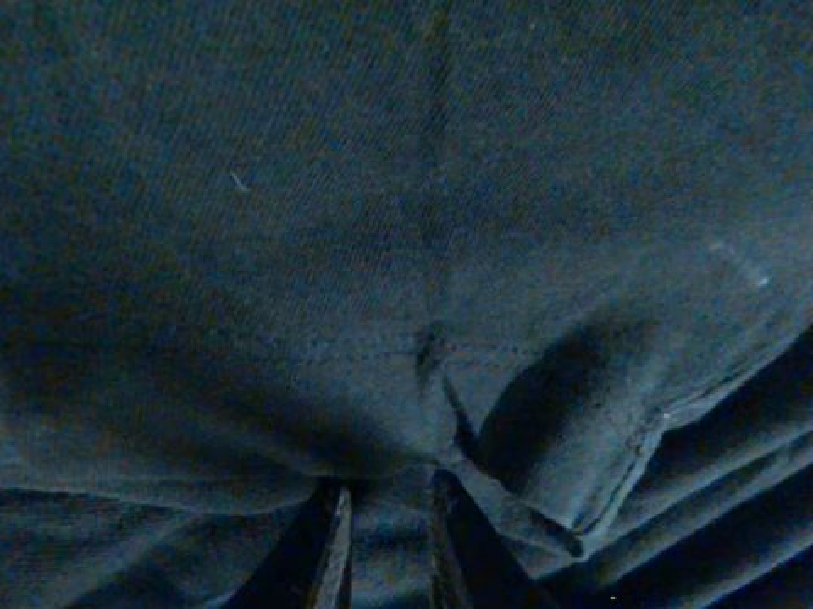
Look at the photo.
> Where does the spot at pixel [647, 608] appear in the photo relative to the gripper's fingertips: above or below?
The spot at pixel [647, 608] appears below the gripper's fingertips in the photo.
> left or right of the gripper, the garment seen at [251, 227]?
Left, I think.
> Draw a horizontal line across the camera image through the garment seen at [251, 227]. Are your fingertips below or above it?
The fingertips appear below the garment seen at [251, 227] in the camera image.
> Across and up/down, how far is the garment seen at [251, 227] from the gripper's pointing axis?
You'd move 20 mm left and 47 mm up.
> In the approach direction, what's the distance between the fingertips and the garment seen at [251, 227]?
That'd be 5 mm.
